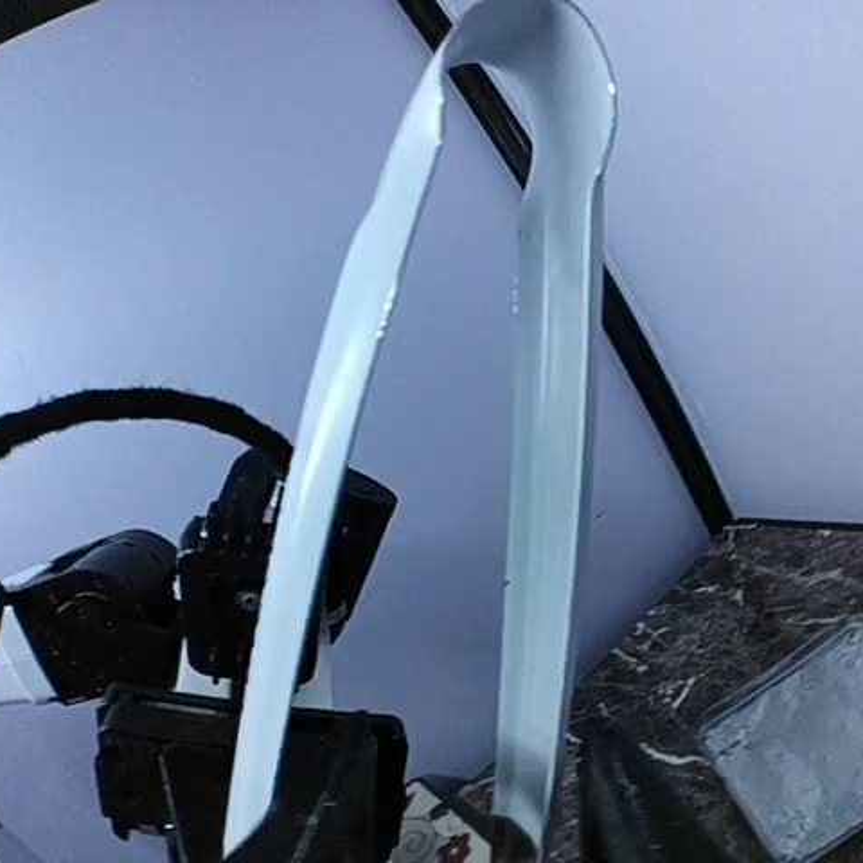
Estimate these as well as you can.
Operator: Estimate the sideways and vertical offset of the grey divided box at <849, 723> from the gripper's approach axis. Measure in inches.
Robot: Move the gripper 11.1 inches to the right and 10.7 inches down.
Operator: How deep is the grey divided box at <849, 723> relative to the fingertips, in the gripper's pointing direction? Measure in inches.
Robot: About 7.1 inches.
